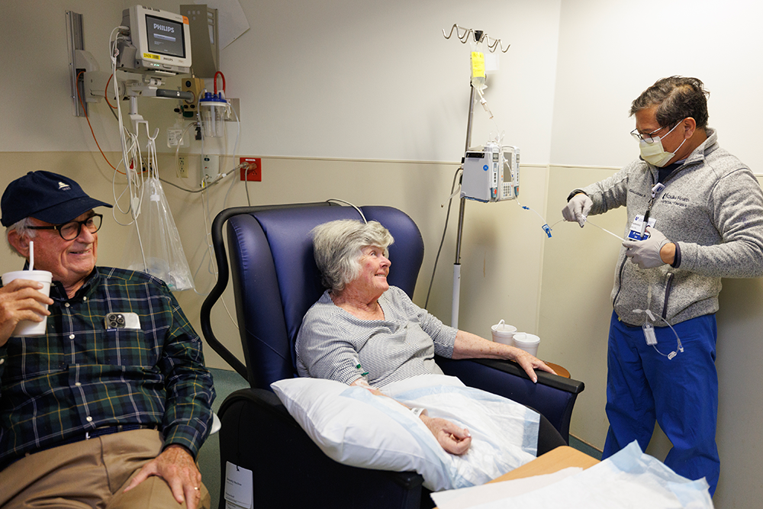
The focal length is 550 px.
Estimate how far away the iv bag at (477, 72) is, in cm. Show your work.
Endpoints: (477, 51), (478, 89)
Actual size ≈ 15.4 cm
Size in pixels = √((478 - 477)² + (89 - 51)²) = 38 px
Distance = focal length · actual size / size in pixels = 550 · 15.4 / 38 = 222.9 cm
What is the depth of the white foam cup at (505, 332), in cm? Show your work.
Endpoints: (503, 319), (503, 343)
Actual size ≈ 9.8 cm
Size in pixels = 343 - 319 = 24 px
Distance = focal length · actual size / size in pixels = 550 · 9.8 / 24 = 224.6 cm
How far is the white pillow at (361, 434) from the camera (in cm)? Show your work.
Endpoints: (286, 379), (431, 489)
Actual size ≈ 39.0 cm
Size in pixels = √((431 - 286)² + (489 - 379)²) = 182 px
Distance = focal length · actual size / size in pixels = 550 · 39.0 / 182 = 117.9 cm
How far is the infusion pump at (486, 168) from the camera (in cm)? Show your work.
Endpoints: (489, 142), (489, 202)
Actual size ≈ 24.0 cm
Size in pixels = 202 - 142 = 60 px
Distance = focal length · actual size / size in pixels = 550 · 24.0 / 60 = 220.0 cm
